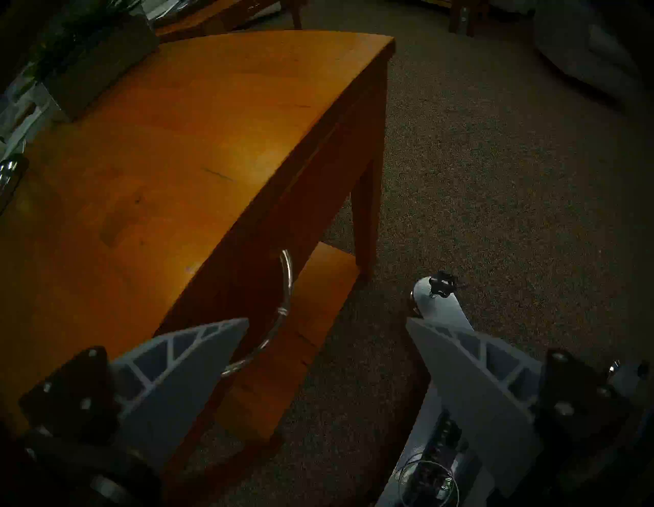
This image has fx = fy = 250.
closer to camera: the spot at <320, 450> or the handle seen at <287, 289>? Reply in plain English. Of the spot at <320, 450> and the handle seen at <287, 289>, the one in front from the camera's view is the handle seen at <287, 289>.
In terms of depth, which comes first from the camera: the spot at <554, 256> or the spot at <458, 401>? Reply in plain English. Between the spot at <554, 256> and the spot at <458, 401>, the one that comes first in depth is the spot at <458, 401>.
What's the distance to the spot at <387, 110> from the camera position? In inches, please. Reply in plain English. The camera's distance to the spot at <387, 110> comes out to 42.7 inches.
